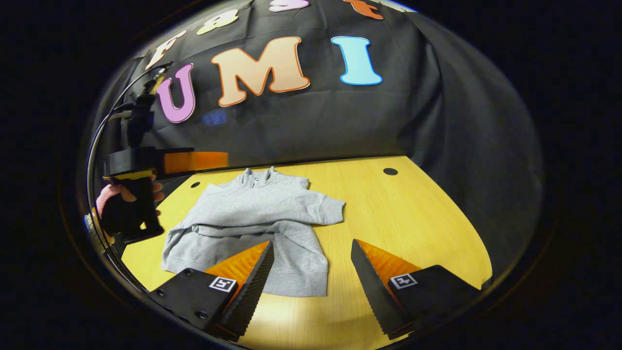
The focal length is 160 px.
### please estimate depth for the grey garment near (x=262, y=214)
0.334 m

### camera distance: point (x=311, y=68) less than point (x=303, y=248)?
no

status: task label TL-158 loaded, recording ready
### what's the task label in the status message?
it's TL-158

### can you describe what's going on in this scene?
a grey long-sleeved garment is lying partly folded on a light wooden table, with two black and orange gripper jaws open in front of it. another device is held by a hand on the left. behind the table there's a black cloth with colorful letters on it.

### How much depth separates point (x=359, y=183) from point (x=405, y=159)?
0.122 m

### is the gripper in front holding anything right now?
no, its jaws are open with nothing between them.

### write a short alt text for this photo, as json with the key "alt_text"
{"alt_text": "fisheye view of a grey garment on a wooden table, with gripper jaws in front and colorful letters on a black curtain behind"}

